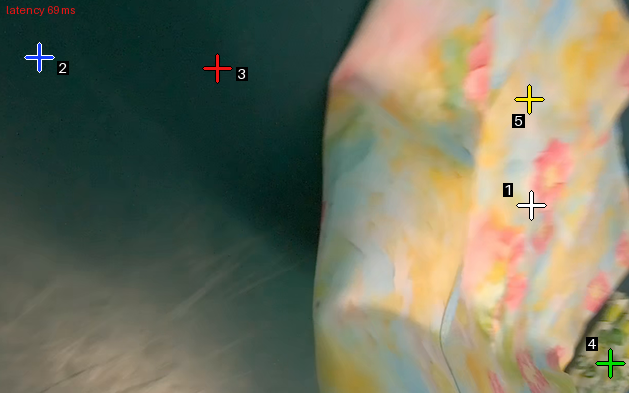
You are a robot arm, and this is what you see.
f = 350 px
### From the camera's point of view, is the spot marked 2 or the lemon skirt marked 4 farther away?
The lemon skirt marked 4.

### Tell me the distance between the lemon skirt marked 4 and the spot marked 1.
349 millimeters.

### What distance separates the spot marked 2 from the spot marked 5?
251 millimeters.

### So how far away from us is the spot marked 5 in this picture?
226 millimeters.

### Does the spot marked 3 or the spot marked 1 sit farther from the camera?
The spot marked 1.

